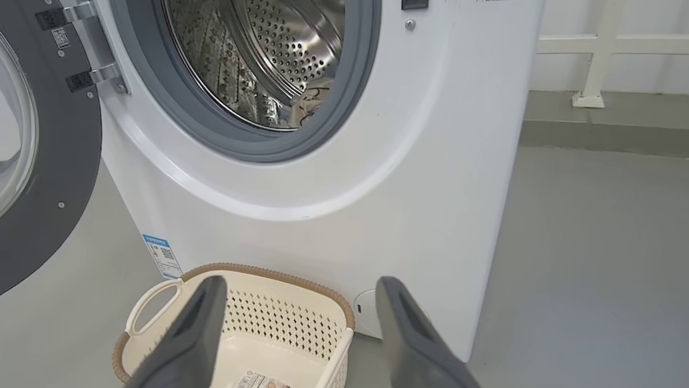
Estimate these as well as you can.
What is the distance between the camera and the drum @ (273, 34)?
27.2 in.

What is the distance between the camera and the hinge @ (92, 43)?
16.8 in.

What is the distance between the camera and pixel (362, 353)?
21.0 in.

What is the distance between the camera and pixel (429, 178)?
14.8 in.

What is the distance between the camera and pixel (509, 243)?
28.3 in.

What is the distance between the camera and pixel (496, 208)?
14.5 in.

